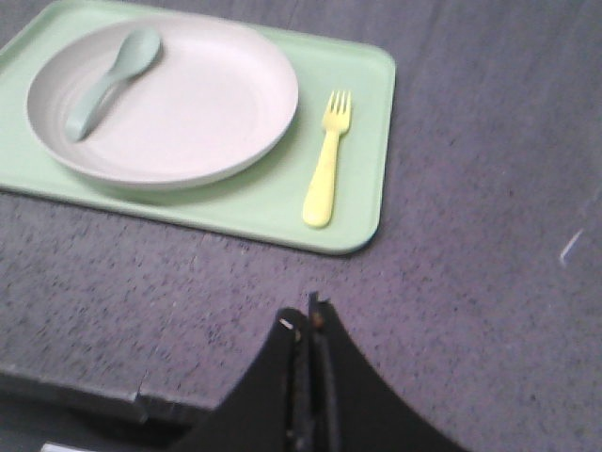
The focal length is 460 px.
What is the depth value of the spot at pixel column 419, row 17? 576 millimetres
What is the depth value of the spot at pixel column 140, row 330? 291 millimetres
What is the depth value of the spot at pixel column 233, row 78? 463 millimetres
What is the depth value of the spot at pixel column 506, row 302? 322 millimetres
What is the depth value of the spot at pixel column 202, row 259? 328 millimetres
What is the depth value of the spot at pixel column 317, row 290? 318 millimetres
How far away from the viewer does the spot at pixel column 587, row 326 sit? 314 millimetres
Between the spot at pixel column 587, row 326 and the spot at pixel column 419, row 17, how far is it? 414 millimetres
